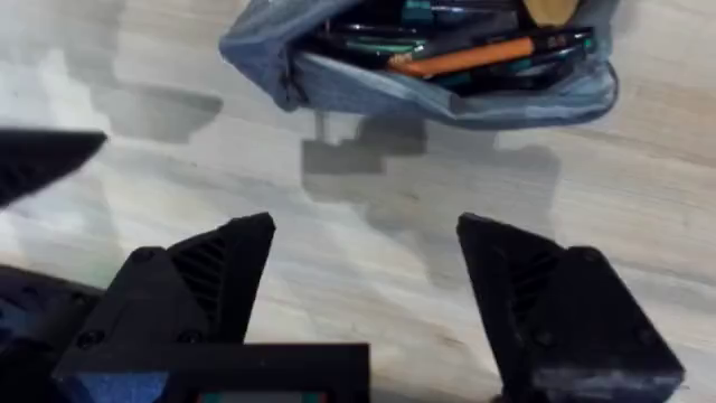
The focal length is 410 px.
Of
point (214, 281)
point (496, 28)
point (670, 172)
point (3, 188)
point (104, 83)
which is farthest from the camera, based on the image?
point (104, 83)

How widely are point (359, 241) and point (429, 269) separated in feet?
0.206

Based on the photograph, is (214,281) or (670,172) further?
(670,172)

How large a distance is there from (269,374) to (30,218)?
0.390 m

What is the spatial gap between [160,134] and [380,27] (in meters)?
0.202

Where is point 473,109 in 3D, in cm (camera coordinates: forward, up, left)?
(20.9, 4.4, -5.7)

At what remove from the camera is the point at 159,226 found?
363mm

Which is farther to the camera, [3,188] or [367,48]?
[367,48]

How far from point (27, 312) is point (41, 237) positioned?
0.264 ft

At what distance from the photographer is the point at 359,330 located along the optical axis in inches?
14.78

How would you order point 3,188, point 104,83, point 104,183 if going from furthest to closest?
point 104,183 > point 104,83 > point 3,188

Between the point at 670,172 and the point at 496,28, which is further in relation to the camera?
the point at 670,172

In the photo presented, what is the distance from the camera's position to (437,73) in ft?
0.822

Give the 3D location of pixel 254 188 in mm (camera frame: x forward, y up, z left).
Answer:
(339, 6, 90)

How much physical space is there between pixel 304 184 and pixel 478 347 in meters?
0.211

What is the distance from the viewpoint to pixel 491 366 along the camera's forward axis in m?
0.370

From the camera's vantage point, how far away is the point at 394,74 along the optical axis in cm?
21.1

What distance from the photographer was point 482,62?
24.1cm

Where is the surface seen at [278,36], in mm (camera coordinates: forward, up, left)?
(205, 80, 43)

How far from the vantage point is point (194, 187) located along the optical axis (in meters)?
0.346

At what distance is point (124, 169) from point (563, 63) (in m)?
0.342

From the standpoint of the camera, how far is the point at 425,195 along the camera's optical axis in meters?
0.322

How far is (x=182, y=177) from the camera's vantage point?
34.4 centimetres
